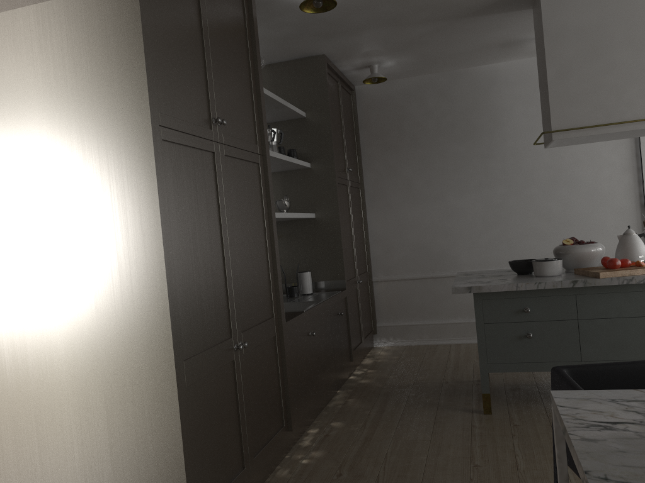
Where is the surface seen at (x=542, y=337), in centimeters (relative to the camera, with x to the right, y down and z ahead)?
(117, 51, 297)

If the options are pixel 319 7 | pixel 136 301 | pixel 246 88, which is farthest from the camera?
pixel 319 7

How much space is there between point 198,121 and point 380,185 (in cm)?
306

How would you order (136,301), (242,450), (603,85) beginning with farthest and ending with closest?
(603,85), (242,450), (136,301)

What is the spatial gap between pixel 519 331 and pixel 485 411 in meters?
0.48

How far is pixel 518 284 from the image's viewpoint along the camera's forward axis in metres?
2.91

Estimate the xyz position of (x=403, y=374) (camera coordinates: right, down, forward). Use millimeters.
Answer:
(586, 965, 4044)

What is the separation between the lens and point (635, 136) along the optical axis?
3407 mm

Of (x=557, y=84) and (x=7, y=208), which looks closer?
(x=7, y=208)

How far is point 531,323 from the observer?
298 cm

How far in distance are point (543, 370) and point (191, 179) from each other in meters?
2.11

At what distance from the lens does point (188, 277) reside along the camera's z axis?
197 cm

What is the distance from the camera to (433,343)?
16.2ft

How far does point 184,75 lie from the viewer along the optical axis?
207 centimetres

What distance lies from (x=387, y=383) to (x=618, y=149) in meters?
2.68

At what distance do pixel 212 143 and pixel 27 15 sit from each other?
2.47 ft

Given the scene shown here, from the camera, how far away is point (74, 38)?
72.2 inches

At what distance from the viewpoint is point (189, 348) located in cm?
194

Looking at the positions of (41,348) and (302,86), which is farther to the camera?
(302,86)

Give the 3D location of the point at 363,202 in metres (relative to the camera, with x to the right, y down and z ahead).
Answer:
(0.37, -0.36, 5.04)

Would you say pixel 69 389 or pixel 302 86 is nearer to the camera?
pixel 69 389

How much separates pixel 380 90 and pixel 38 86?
3559mm

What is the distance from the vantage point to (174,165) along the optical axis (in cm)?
195
